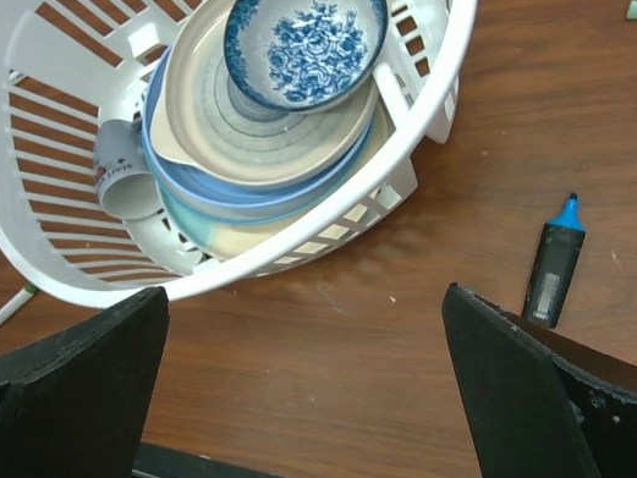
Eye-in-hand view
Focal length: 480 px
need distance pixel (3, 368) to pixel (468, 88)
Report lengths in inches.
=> 15.5 inches
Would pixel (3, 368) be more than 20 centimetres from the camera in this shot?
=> No
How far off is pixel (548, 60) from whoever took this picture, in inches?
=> 15.0 inches
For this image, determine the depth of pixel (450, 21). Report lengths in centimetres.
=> 24.7 centimetres
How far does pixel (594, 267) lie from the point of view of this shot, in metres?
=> 0.350 metres
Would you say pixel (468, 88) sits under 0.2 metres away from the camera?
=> No
